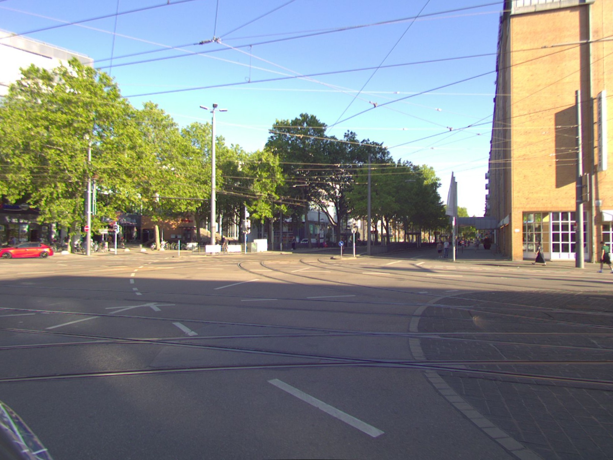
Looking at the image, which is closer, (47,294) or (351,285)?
(47,294)

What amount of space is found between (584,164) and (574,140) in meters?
1.92

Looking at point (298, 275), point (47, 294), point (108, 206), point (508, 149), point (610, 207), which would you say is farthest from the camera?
point (108, 206)

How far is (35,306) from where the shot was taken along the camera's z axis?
882 cm

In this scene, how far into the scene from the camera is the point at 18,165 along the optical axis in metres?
41.2

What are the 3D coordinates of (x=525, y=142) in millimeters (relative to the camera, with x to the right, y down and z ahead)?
(17303, -6719, 29985)

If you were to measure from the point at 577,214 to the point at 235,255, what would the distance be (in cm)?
2945

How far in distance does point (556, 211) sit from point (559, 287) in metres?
19.2

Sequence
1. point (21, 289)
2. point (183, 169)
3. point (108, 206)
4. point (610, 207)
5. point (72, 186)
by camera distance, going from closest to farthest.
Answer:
point (21, 289) → point (610, 207) → point (72, 186) → point (108, 206) → point (183, 169)

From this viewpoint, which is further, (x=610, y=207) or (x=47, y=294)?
(x=610, y=207)

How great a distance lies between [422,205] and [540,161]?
1325 inches

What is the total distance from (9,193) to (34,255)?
11616 millimetres

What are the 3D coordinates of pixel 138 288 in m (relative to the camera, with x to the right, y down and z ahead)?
(-5.48, 1.84, 12.55)

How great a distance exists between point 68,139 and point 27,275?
83.8 ft

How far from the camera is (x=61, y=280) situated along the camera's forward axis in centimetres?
1489

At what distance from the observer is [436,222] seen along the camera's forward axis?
73.9m

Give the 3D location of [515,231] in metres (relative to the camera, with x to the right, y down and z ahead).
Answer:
(16.53, 0.10, 30.00)

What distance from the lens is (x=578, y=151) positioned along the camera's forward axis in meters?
28.9

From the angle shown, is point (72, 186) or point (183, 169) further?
point (183, 169)

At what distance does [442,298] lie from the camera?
10599 millimetres

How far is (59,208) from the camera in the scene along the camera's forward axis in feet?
130

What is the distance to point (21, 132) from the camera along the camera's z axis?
121 ft

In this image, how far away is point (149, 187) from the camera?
5404 centimetres
